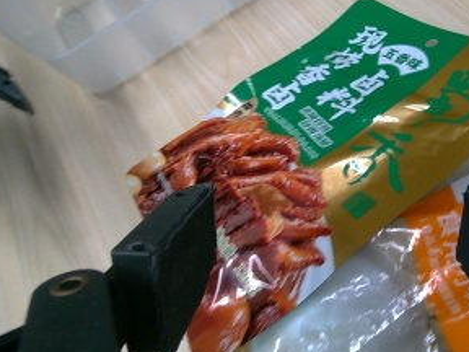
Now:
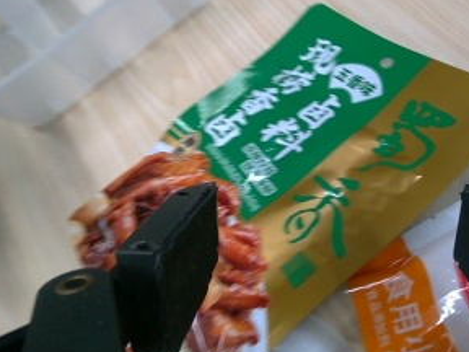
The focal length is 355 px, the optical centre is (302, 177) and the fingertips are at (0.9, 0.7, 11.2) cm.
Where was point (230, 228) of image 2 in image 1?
[292, 172]
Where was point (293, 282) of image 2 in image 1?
[354, 215]
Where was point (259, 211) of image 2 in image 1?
[318, 158]
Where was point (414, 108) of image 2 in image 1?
[460, 76]
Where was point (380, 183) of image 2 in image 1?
[432, 135]
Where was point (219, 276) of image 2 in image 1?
[281, 212]
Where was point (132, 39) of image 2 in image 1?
[191, 23]
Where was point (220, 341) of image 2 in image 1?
[284, 266]
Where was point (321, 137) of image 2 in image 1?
[373, 102]
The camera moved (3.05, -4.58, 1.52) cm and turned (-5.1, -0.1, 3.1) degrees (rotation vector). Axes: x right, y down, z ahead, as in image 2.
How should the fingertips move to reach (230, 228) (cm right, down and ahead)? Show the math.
Match in image 1: (292, 172)
Lens distortion: small
Without the rotation = (292, 172) rotated by (5.1, 0.1, -3.1) degrees = (291, 141)
Shift in y = 141 − 228 = -87 px
Pixels from centre = 141 − 177 = -36 px
Depth = (focal length × move down − pixels from centre × move ahead) ÷ shift = (355 × (-4.58) − (-36) × 1.52) ÷ (-87) = (-1625.9 − (-54.72)) ÷ (-87) = -1571.18 ÷ (-87) = 18.1 cm
Right of the camera = (x − centre x) × depth ÷ focal length = (230 − 302) × 18.1 ÷ 355 = -3.7 cm
Down from the camera = (y − centre y) × depth ÷ focal length = (228 − 177) × 18.1 ÷ 355 = 2.6 cm
From the fingertips = (right, down, depth) − fingertips = (-3.7, 2.6, 18.1) − (0.9, 0.7, 11.2) = (-4.6, 1.9, 6.9) cm
Would the fingertips close on that exact spot? no
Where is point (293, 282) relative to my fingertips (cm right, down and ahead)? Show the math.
Match in image 1: (354, 215)
Lens distortion: small
Without the rotation = (354, 215) rotated by (5.1, 0.1, -3.1) degrees = (355, 180)
Shift in y = 180 − 282 = -102 px
Pixels from centre = 180 − 177 = 3 px
Depth = (focal length × move down − pixels from centre × move ahead) ÷ shift = (355 × (-4.58) − 3 × 1.52) ÷ (-102) = (-1625.9 − 4.56) ÷ (-102) = -1630.46 ÷ (-102) = 16.0 cm
Right of the camera = (x − centre x) × depth ÷ focal length = (293 − 302) × 16.0 ÷ 355 = -0.4 cm
Down from the camera = (y − centre y) × depth ÷ focal length = (282 − 177) × 16.0 ÷ 355 = 4.7 cm
From the fingertips = (right, down, depth) − fingertips = (-0.4, 4.7, 16.0) − (0.9, 0.7, 11.2) = (-1.3, 4.0, 4.8) cm
Would the fingertips close on that exact spot? no
